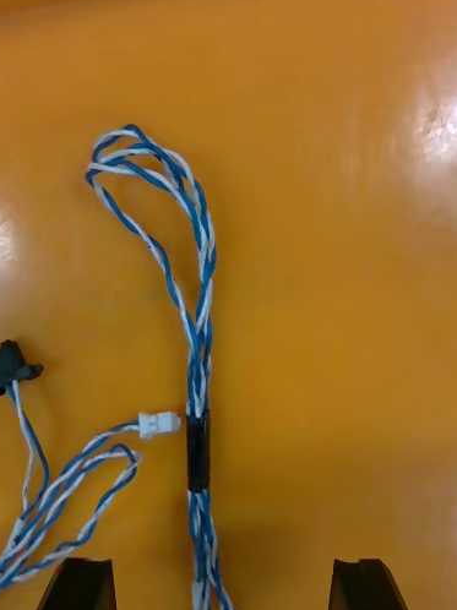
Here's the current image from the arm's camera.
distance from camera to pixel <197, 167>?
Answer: I'd estimate 4.2in.
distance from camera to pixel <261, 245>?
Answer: I'd estimate 4.3in.
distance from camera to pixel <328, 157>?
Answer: I'd estimate 4.3in.
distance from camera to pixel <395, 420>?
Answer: I'd estimate 4.6in.
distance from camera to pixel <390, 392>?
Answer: I'd estimate 4.5in.
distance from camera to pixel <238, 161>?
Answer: I'd estimate 4.2in.
